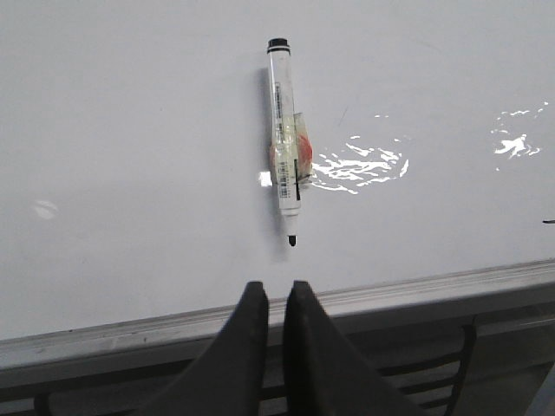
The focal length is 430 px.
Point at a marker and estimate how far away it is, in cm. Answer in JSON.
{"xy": [284, 134], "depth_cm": 27.9}
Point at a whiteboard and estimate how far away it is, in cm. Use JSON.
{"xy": [140, 214], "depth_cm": 29.1}
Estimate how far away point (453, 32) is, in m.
0.314
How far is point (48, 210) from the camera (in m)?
0.284
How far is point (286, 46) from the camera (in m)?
0.278
